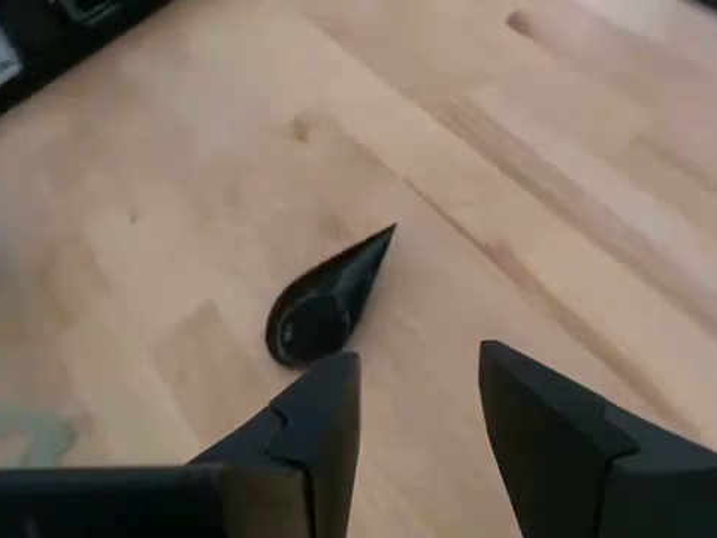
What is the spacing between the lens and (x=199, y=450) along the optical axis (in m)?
0.260

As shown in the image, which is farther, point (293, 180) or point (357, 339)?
point (293, 180)

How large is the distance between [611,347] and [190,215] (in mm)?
269

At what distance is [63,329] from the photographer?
31.2cm

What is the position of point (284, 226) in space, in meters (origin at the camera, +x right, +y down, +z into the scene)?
(-0.047, -0.027, 0.313)

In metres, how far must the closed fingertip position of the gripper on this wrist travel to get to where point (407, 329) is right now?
0.159

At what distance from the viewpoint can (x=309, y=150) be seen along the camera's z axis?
0.336 meters

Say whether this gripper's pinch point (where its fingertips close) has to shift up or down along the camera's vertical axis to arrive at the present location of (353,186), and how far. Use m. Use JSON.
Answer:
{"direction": "up", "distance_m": 0.074}

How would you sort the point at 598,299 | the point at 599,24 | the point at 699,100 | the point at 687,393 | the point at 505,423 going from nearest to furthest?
the point at 505,423 → the point at 687,393 → the point at 598,299 → the point at 699,100 → the point at 599,24

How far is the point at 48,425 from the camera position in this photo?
285 mm

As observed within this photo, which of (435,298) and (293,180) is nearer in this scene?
(435,298)

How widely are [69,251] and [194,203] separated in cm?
9.4

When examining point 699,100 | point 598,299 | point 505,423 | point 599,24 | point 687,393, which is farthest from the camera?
point 599,24

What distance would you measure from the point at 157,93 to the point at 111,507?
0.414 meters

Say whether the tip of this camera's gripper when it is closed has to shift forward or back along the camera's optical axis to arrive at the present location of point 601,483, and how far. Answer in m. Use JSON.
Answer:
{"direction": "back", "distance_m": 0.051}

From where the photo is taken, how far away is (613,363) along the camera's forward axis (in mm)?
237

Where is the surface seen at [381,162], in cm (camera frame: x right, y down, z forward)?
(1.5, -7.0, 32.0)

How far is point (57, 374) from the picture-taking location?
11.75 inches

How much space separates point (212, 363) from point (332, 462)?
224 mm

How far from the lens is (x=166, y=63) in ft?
1.330

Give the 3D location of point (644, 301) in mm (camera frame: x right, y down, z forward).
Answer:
(149, 17, 246)

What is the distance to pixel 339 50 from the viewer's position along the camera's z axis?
0.373 metres

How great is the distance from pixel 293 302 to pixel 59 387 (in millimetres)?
158

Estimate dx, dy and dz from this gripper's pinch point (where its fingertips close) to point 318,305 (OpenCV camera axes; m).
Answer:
(-0.034, -0.001, 0.152)

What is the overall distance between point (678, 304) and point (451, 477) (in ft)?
0.477

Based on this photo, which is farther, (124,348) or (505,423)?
(124,348)

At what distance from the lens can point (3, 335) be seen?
319 millimetres
